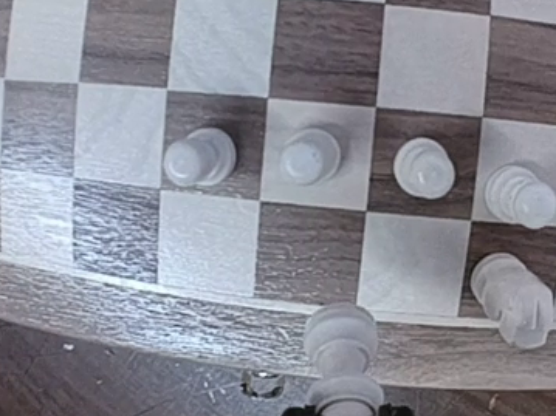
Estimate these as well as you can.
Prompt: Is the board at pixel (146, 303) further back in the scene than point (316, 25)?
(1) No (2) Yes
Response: 2

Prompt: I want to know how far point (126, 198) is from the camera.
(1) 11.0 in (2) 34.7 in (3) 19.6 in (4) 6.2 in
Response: 4

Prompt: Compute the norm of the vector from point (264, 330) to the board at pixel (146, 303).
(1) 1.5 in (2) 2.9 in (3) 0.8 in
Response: 1

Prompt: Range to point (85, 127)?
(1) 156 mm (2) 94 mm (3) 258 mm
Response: 1

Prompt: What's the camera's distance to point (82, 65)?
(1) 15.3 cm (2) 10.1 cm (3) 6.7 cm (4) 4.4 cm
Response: 1

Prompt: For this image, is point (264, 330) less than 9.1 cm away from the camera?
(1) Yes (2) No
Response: 2

